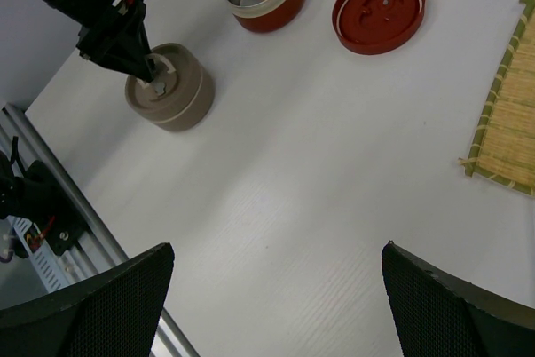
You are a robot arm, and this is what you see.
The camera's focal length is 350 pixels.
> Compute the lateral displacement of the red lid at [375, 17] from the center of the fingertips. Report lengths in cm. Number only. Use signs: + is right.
+12.6
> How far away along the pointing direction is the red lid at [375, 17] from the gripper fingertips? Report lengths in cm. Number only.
39.7
